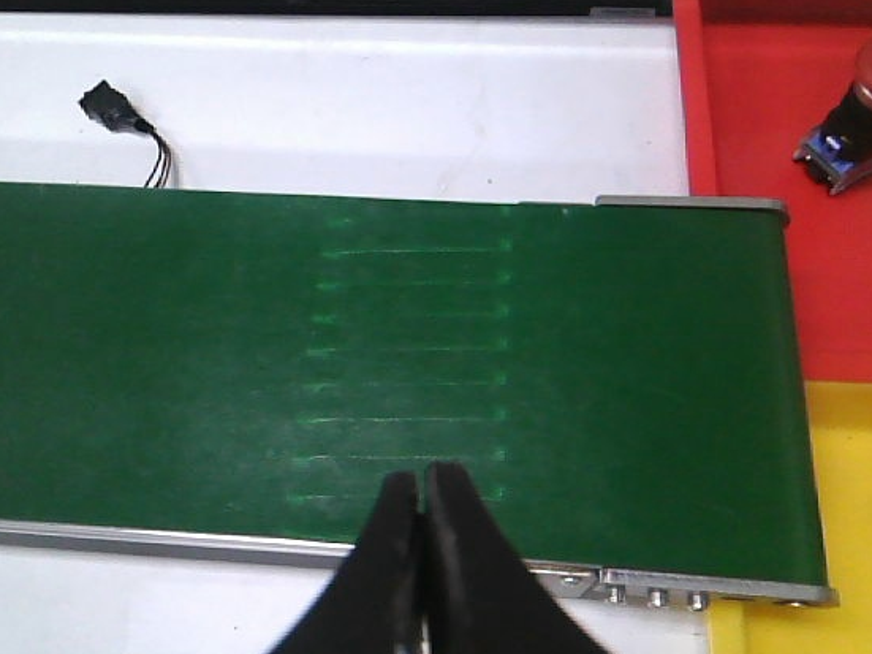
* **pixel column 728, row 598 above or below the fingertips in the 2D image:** below
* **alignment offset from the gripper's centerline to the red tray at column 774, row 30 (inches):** right by 7.9, up by 2.7
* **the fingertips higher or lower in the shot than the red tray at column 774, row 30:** lower
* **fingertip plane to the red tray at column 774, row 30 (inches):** 14.6
